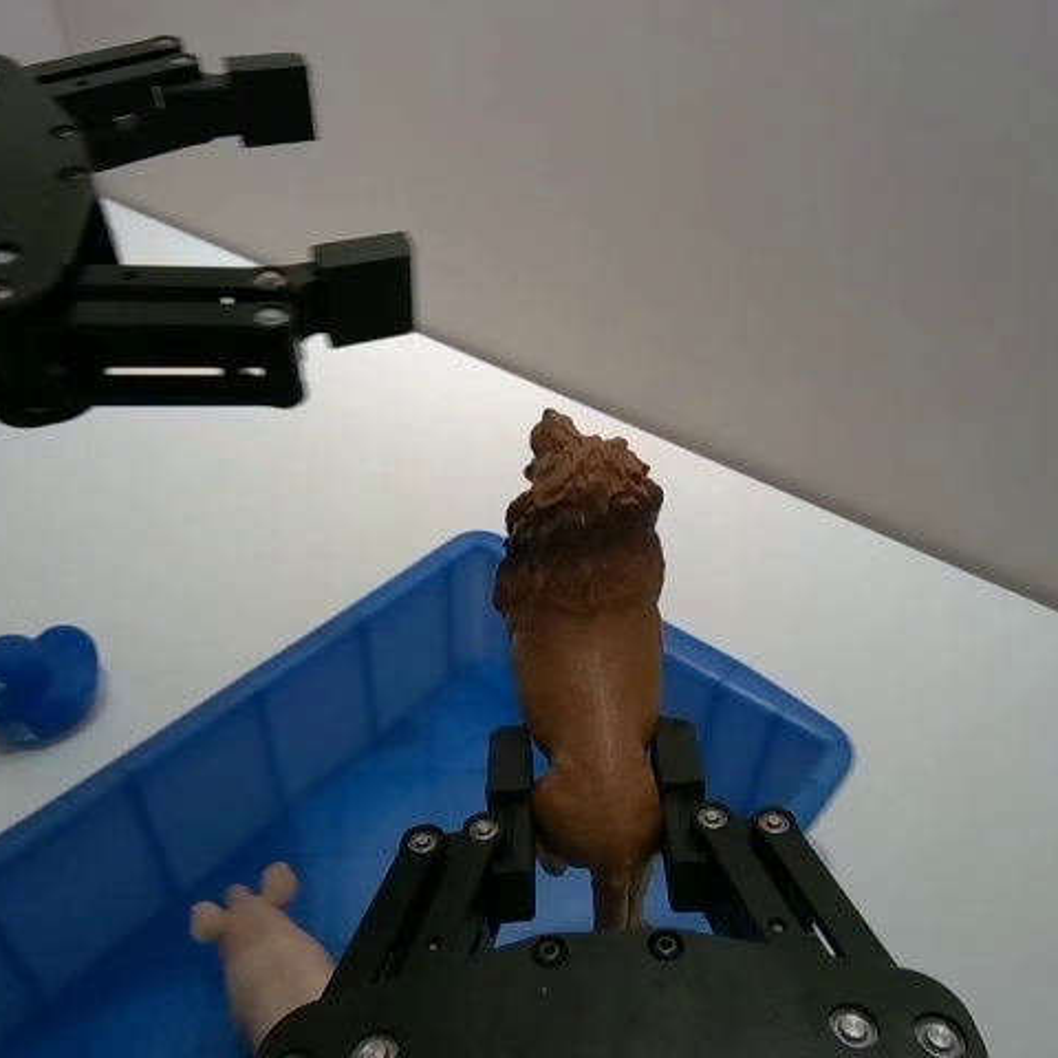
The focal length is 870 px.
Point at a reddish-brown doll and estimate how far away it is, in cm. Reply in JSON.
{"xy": [585, 596], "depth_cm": 16.5}
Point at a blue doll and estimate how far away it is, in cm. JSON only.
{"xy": [34, 682], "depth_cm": 33.6}
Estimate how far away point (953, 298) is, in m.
0.426
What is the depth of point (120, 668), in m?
0.383
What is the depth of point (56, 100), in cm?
17.9
